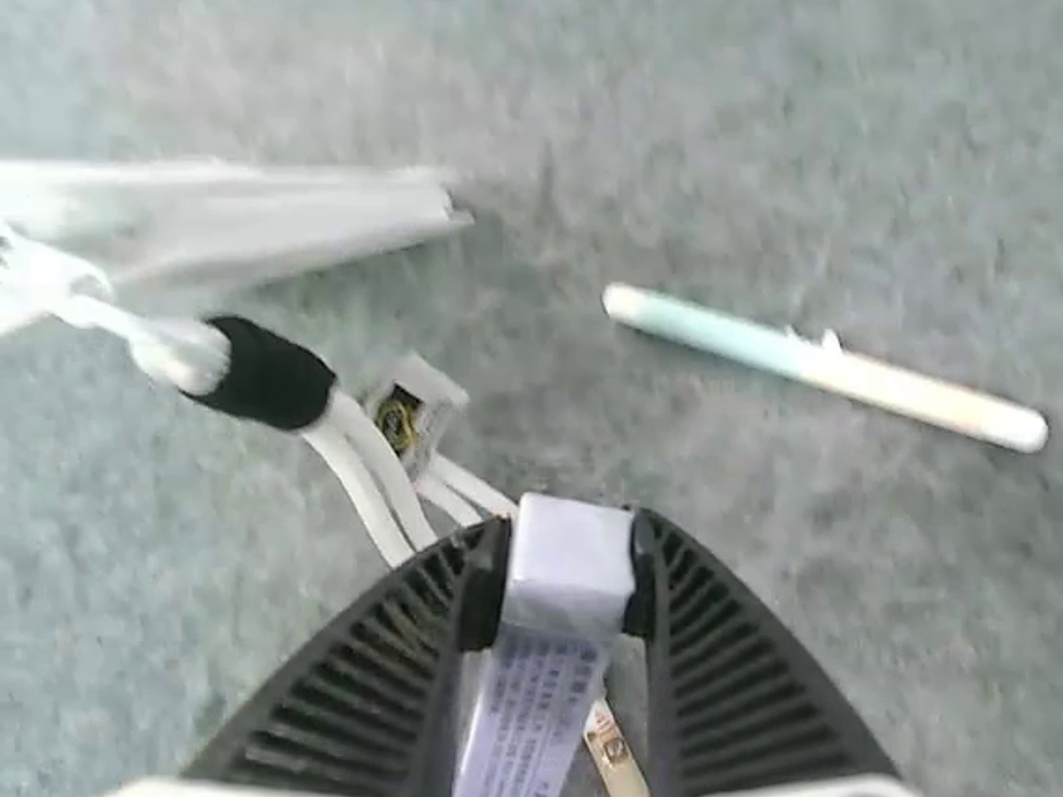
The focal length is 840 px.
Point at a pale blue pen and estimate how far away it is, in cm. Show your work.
Pixel: (827, 366)
Edges: (604, 291), (1047, 432)
Span in the image = √((1047 - 604)² + (432 - 291)²) = 465 px
Actual span ≈ 15.1 cm
Distance from the camera = focal length · actual span / span in the image = 840 · 15.1 / 465 = 27.3 cm
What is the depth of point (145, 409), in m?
0.352
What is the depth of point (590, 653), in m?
0.128
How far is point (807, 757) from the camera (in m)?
0.087
